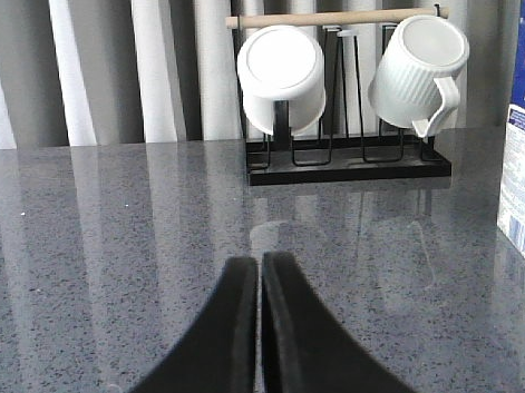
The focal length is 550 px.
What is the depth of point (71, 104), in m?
0.756
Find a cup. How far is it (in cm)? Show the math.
Location: (412, 94)
Opposite edges: (400, 125), (446, 20)
Size in pixels = √((446 - 400)² + (125 - 20)²) = 115 px
Real size ≈ 11.6 cm
Distance from the camera = focal length × real size / size in pixels = 550 × 11.6 / 115 = 55.5 cm
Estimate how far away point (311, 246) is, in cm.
45.0
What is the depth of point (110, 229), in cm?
49.5
